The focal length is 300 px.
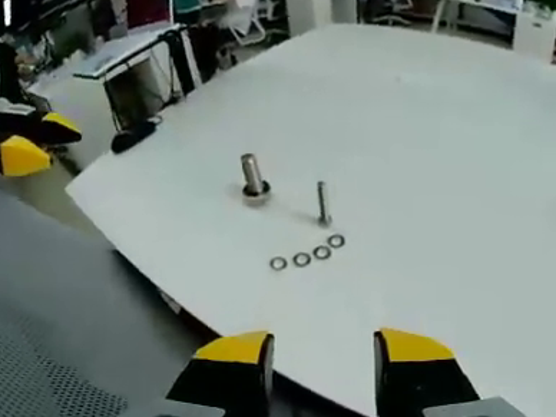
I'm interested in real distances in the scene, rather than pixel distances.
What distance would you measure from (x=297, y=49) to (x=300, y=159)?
0.612m

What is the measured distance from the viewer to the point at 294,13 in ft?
10.346

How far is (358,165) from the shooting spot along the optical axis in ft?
1.359

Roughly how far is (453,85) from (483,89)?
0.249ft

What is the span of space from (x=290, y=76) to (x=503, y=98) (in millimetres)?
515

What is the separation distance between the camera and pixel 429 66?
65.7cm

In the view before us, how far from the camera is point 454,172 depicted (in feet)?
1.215

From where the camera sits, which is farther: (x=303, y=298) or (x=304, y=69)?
(x=304, y=69)

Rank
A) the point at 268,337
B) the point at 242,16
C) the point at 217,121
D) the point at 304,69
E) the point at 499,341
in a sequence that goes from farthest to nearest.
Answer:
the point at 242,16
the point at 304,69
the point at 217,121
the point at 499,341
the point at 268,337

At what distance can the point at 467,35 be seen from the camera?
131.24 inches

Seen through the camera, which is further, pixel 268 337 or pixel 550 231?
pixel 550 231

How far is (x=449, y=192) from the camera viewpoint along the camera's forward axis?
0.347 meters

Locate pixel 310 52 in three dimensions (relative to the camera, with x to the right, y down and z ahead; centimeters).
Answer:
(8.9, -47.4, 83.4)

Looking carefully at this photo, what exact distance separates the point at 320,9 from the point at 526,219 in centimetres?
368.6

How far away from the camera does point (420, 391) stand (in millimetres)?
63

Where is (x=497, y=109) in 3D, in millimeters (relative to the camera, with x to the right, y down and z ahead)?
(439, -200, 472)

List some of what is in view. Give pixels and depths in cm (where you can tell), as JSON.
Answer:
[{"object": "white table", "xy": [475, 142], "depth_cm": 41.0}, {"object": "chair", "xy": [2, 357]}, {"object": "slim threaded stud", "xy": [324, 202], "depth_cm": 32.6}, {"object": "thicker stud", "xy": [252, 175], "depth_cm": 36.6}]

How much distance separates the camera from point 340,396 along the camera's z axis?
21.4 centimetres
